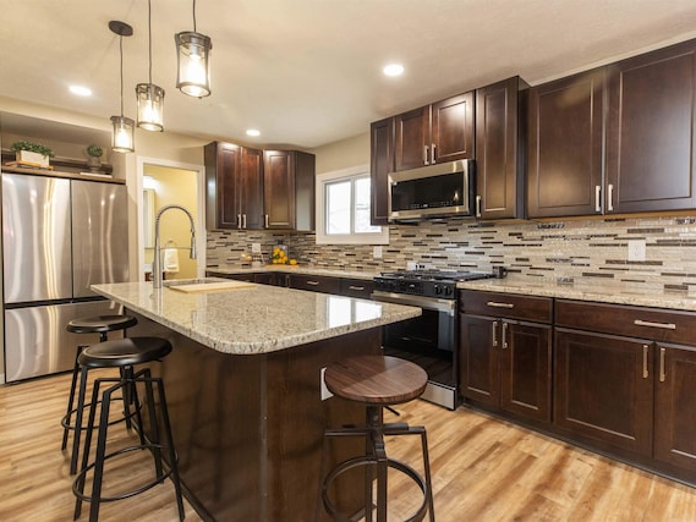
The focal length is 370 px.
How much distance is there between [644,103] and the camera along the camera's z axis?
2.10 m

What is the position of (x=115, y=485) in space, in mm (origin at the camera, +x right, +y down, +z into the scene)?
(-1130, 1094, 1807)

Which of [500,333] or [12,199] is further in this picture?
[12,199]

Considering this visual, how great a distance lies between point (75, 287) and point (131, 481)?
2181 mm

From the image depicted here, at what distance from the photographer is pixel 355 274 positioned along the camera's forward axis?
11.5 ft

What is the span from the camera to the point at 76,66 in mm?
2555

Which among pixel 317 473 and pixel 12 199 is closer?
pixel 317 473

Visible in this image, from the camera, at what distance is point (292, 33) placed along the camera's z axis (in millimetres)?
2153

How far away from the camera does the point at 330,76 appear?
2.70 m

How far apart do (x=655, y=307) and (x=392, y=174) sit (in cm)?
205

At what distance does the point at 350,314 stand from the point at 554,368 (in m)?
1.51

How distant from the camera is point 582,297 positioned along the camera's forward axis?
6.82 feet

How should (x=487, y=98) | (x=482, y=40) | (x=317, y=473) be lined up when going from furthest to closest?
1. (x=487, y=98)
2. (x=482, y=40)
3. (x=317, y=473)

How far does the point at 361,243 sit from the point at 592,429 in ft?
8.75

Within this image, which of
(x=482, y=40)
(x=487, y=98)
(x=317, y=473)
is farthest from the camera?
(x=487, y=98)

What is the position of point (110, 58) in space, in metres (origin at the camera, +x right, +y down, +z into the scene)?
(-1.55, -1.33, 2.43)

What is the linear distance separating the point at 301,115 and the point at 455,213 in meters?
1.75

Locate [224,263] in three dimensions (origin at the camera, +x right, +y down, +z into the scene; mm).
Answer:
(-1534, 30, 4621)

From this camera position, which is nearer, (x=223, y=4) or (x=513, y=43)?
(x=223, y=4)

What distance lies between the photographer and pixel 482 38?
220 centimetres

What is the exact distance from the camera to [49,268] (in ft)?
10.5

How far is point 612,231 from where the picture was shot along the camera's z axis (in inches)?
97.1

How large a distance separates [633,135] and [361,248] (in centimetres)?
260
